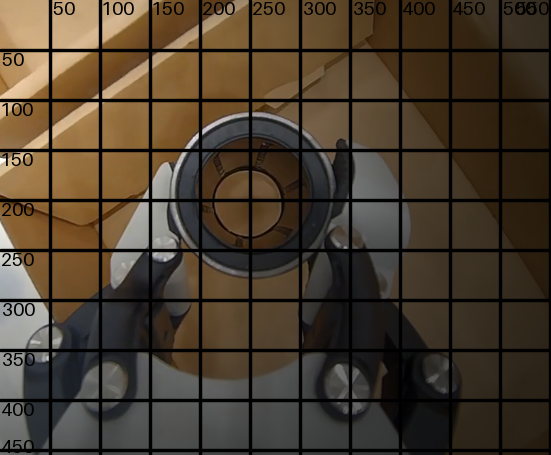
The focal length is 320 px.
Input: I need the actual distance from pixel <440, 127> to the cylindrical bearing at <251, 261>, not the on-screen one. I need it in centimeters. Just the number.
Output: 13.3
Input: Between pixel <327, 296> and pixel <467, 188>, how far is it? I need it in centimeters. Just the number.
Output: 13.6
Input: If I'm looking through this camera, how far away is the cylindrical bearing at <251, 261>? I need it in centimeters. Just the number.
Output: 9.8
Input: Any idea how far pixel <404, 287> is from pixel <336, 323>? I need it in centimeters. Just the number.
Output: 13.0
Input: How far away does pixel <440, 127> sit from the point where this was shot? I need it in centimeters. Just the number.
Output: 16.8
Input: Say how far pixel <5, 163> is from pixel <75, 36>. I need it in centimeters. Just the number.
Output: 10.8
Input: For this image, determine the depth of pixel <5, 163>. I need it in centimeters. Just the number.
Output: 11.9
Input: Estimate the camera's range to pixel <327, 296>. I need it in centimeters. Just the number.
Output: 8.9
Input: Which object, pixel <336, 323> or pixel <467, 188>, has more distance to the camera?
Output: pixel <467, 188>
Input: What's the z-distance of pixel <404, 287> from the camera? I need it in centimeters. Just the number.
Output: 19.3
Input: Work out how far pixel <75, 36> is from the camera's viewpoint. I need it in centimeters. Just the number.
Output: 17.1
